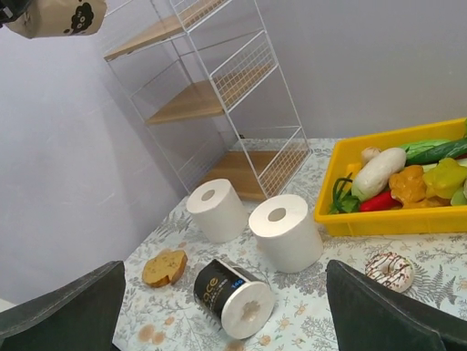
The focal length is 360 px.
breadth of the white roll at column 283, row 227 ... 10.1cm.
the white roll at column 283, row 227 camera depth ... 60.5cm.
the carried roll at column 234, row 298 width estimate ... 9.3cm.
